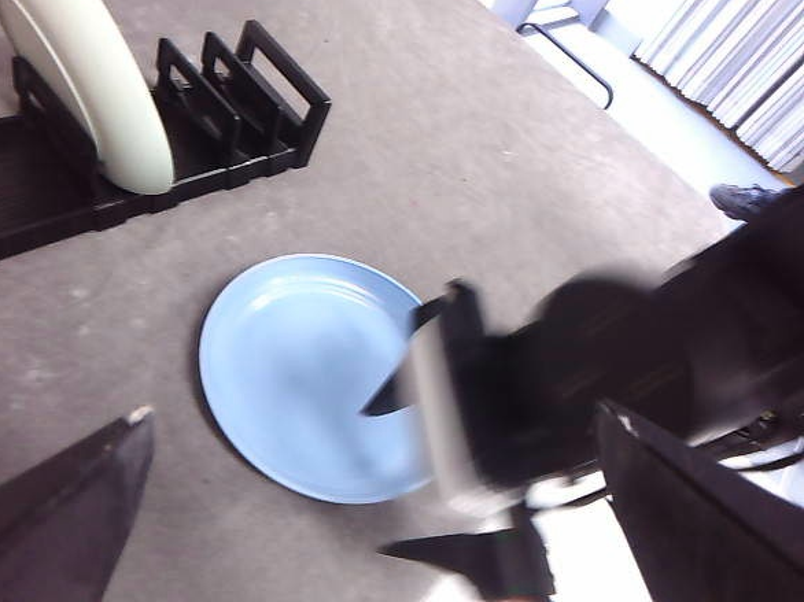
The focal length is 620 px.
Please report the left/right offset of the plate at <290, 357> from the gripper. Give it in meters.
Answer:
Left: 0.065 meters
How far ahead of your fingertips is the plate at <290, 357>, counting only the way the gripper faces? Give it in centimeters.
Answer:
Approx. 30.7 centimeters
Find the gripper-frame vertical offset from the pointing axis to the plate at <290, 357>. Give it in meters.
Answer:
Down: 0.150 meters
